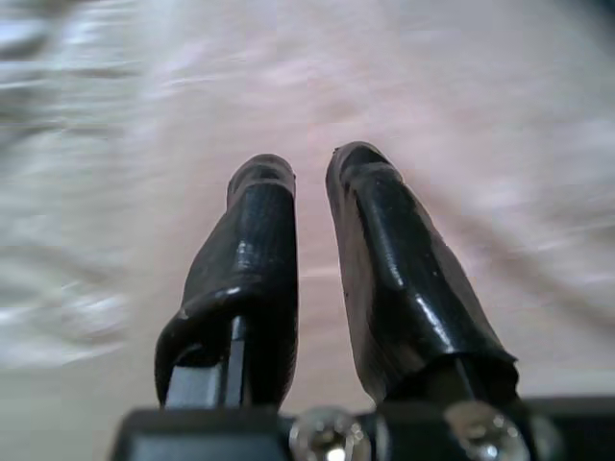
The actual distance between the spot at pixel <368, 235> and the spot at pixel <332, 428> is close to 31 millimetres.
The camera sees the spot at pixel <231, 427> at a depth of 54 millimetres.
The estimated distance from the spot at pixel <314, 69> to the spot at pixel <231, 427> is 273 millimetres.
